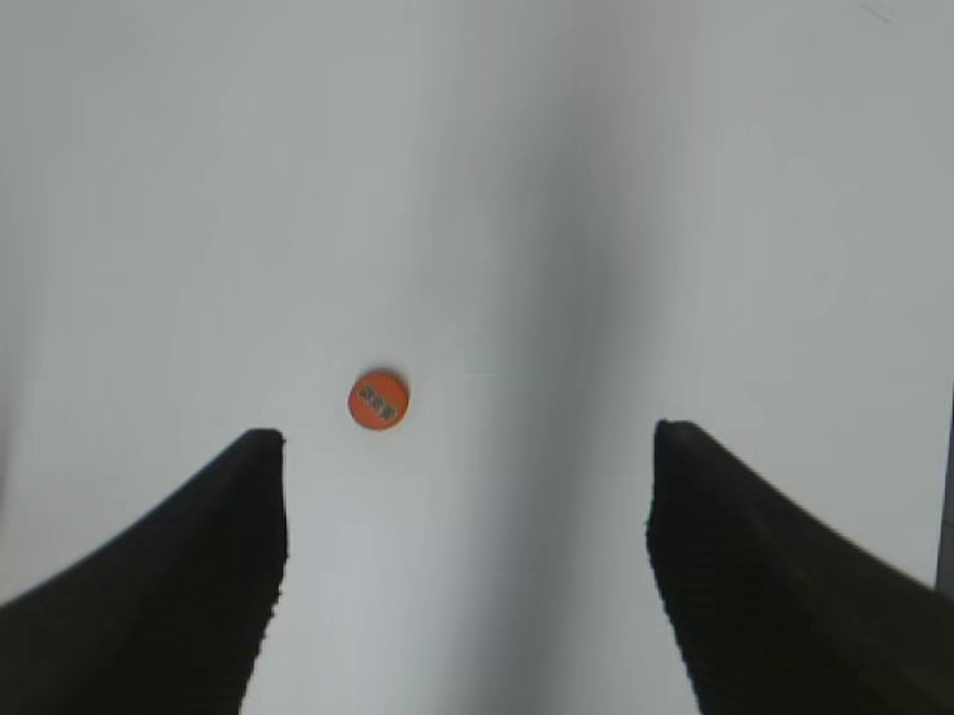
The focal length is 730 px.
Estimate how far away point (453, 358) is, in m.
0.37
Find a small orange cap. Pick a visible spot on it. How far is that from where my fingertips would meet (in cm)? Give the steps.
Where the fingertips would meet: pixel (473, 483), depth: about 12.1 cm
Small orange cap: pixel (379, 398), depth: about 35.5 cm
Ahead = object depth - fingertip depth = 35.5 - 12.1 = 23.4 cm
Right of the fingertips: about -4.8 cm
Down from the fingertips: about 0.8 cm
Total distance = sqrt(ahead^2 + right^2 + down^2) = sqrt(23.4^2 + (-4.8)^2 + 0.8^2) = 23.9 cm
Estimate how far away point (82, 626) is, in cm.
6.8
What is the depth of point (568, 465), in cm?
37.3
